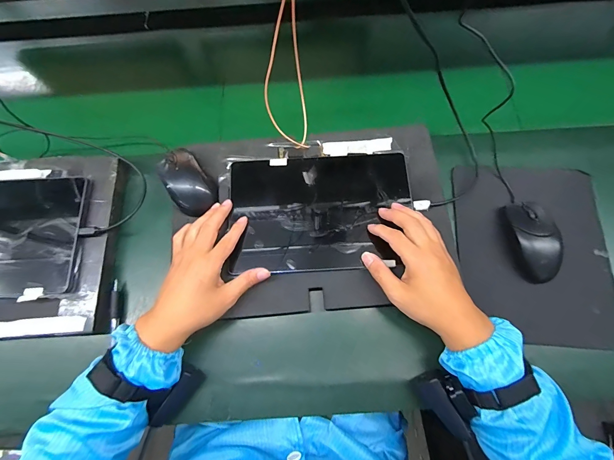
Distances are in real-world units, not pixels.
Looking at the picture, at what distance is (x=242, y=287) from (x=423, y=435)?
0.760m

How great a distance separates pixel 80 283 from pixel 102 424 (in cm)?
18.2

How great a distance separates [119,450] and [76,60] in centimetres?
74.0

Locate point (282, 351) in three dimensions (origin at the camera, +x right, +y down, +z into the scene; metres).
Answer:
(-0.033, 0.162, 0.412)

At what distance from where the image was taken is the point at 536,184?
506mm

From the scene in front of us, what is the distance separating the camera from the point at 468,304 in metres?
0.351

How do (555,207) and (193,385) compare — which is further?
(555,207)

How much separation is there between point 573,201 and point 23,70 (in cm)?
102.7

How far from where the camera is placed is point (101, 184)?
0.456 metres

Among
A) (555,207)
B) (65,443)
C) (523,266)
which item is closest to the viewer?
(65,443)

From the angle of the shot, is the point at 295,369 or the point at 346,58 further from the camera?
the point at 346,58

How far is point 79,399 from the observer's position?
0.332 meters

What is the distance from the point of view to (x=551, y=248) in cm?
41.6

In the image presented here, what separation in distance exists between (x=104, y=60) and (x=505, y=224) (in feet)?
2.777

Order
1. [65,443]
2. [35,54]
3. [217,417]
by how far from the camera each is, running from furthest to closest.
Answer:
[35,54] > [217,417] > [65,443]

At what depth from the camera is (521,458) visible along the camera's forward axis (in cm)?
31.1

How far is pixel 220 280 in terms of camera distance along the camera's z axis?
381 millimetres

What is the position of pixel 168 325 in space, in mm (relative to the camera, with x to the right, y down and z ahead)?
(-153, 106, 340)

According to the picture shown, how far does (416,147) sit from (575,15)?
3.490 feet

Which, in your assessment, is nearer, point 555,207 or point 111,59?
point 555,207

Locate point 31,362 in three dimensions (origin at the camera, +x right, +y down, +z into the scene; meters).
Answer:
(-0.360, 0.173, 0.401)

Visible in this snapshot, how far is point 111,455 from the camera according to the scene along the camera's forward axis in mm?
322

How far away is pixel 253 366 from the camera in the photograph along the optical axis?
0.407m
